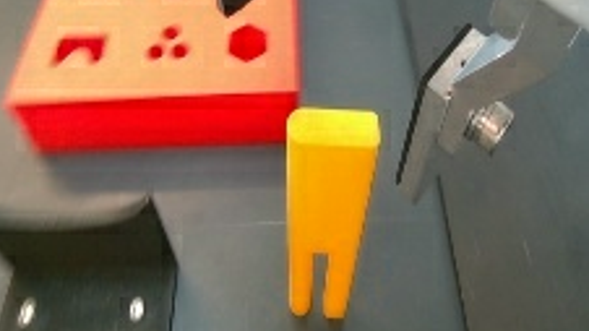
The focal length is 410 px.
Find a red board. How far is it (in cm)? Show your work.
Pixel: (129, 45)
Opposite edges: (35, 23), (295, 23)
Span in pixels = 295 - 35 = 260 px
Real span ≈ 22.9 cm
Distance from the camera = focal length * real span / span in pixels = 410 * 22.9 / 260 = 36.1 cm
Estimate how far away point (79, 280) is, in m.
0.293
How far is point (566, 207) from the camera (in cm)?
25.3
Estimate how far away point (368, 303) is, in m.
0.295
